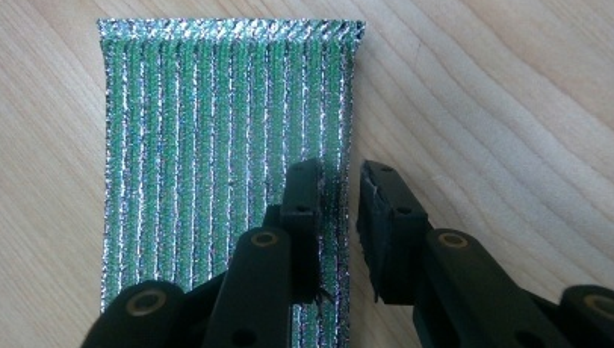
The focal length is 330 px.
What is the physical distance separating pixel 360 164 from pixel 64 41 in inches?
5.17

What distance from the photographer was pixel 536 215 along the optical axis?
11.6 centimetres

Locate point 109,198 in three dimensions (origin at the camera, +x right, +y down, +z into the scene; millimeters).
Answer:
(-66, 8, 108)

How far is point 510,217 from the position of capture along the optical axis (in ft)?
0.384

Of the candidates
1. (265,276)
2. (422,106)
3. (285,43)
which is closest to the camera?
(265,276)

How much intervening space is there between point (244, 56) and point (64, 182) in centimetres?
9.7

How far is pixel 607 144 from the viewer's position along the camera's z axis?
0.373ft

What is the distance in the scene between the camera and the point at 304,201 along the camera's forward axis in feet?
0.260

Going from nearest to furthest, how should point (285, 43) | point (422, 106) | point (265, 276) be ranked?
point (265, 276)
point (285, 43)
point (422, 106)

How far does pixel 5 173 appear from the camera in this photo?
13.7cm

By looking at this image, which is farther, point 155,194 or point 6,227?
point 6,227

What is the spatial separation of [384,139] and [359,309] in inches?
2.53

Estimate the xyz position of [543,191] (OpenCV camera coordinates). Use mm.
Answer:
(84, 6, 116)

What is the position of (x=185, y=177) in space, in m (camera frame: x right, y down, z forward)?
(-0.039, 0.001, 0.105)

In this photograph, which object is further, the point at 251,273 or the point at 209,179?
the point at 209,179

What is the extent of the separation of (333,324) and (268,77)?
0.079 meters

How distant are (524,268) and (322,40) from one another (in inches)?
4.15

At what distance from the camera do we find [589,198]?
0.114 metres

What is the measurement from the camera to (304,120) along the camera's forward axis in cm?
10.1

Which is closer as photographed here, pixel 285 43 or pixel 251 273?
pixel 251 273

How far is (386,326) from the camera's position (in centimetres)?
12.2

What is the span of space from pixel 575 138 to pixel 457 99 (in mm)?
43

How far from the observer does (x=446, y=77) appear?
0.119 meters
